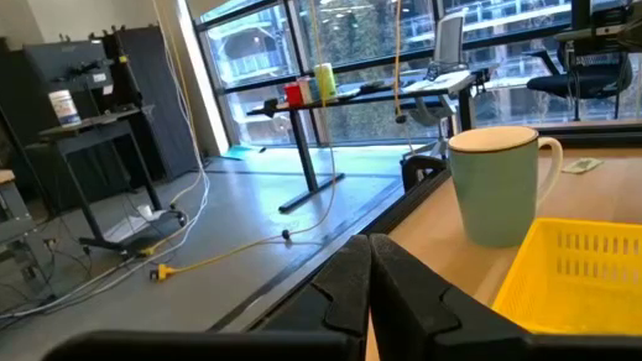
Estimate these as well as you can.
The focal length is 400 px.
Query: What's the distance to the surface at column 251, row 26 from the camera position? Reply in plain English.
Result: Roughly 4.15 m from the viewpoint.
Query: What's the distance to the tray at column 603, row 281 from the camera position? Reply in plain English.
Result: Roughly 0.34 m from the viewpoint.
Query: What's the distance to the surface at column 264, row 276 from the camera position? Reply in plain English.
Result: Roughly 2.13 m from the viewpoint.
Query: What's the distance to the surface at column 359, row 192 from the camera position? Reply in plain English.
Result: Roughly 2.91 m from the viewpoint.
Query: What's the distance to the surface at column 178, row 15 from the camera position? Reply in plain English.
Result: Roughly 4.38 m from the viewpoint.
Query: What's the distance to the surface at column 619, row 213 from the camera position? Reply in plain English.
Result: Roughly 0.45 m from the viewpoint.
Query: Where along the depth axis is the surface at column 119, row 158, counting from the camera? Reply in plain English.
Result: Close to 3.61 m.
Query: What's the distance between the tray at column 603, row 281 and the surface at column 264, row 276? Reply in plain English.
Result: ~1.92 m
